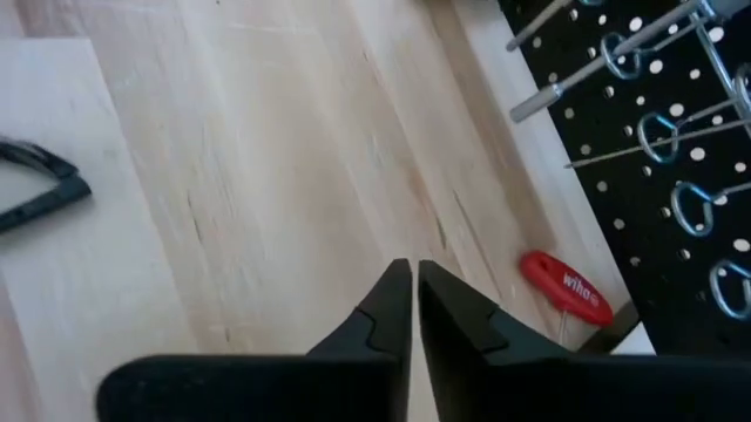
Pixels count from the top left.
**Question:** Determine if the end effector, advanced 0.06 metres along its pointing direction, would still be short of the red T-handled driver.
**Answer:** yes

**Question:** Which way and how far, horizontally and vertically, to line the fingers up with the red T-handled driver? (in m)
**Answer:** Jog 0.105 metres to the right and 0.070 metres down.

